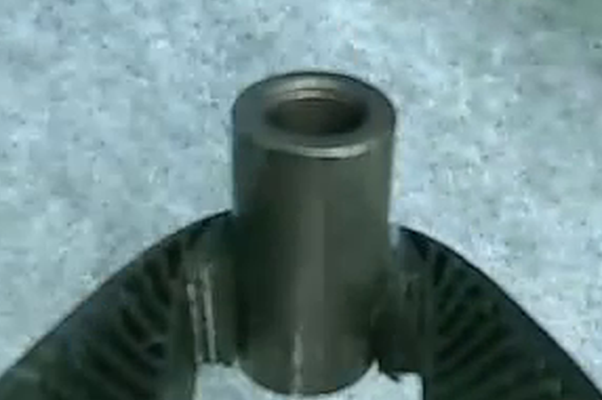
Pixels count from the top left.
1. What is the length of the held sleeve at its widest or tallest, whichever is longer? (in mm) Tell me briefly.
Approximately 39 mm.
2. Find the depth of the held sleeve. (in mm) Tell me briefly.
Its depth is about 105 mm.
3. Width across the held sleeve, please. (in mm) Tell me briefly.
24 mm or so.
